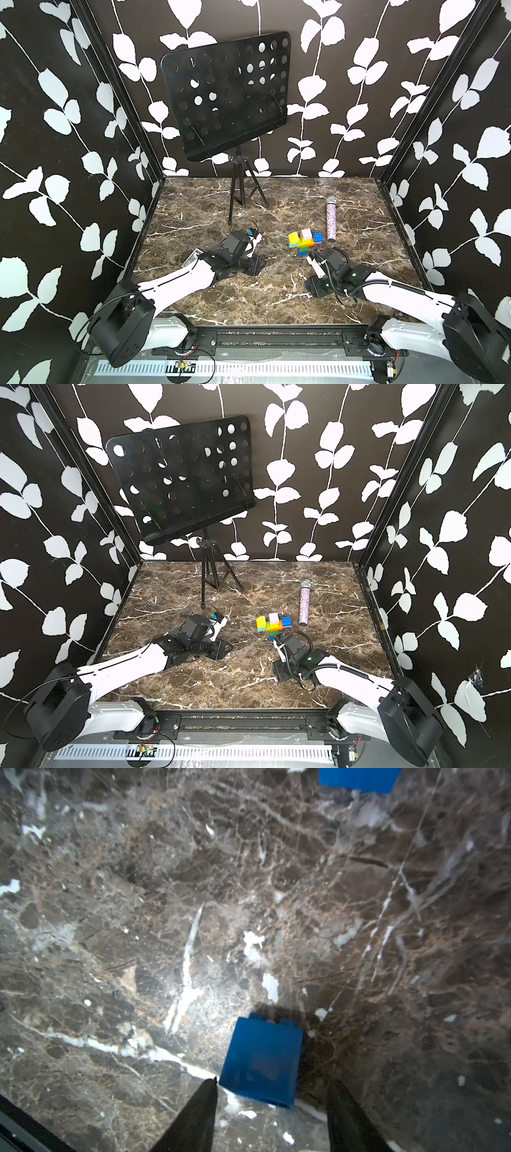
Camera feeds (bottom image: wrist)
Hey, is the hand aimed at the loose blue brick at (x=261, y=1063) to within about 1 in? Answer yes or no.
yes

